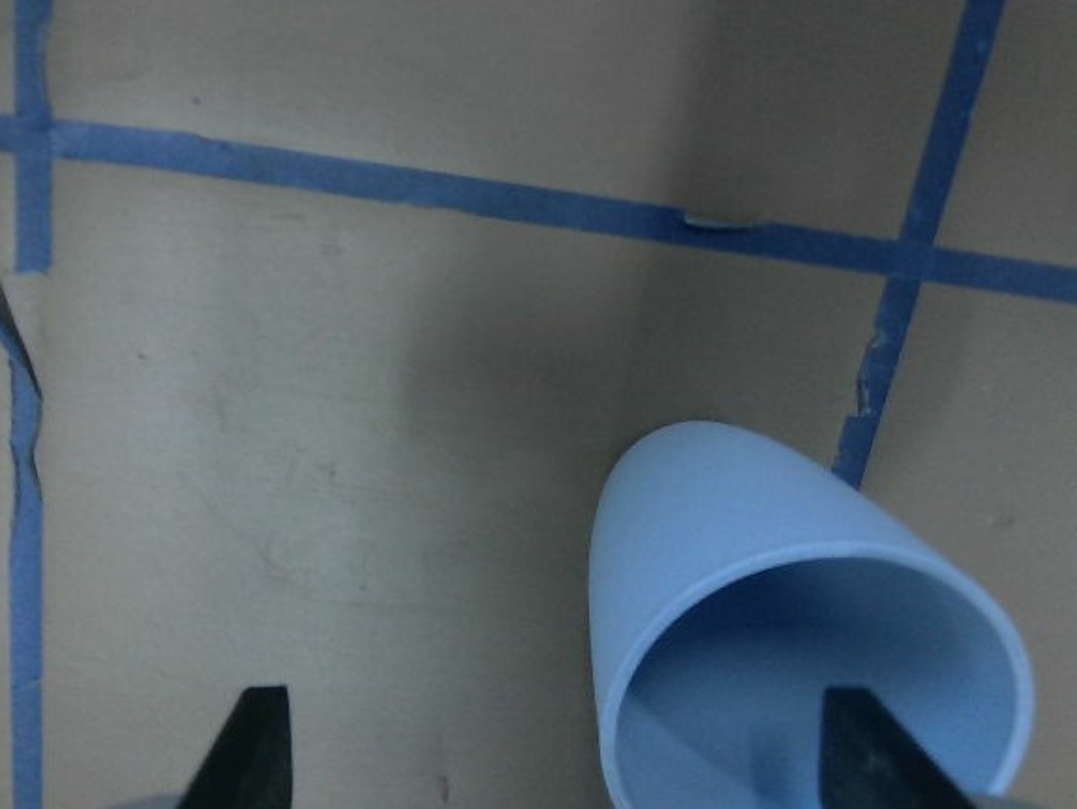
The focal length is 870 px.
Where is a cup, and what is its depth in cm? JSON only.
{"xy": [698, 725], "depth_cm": 21.5}
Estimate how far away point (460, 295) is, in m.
0.243
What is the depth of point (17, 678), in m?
0.279
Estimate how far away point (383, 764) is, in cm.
28.9
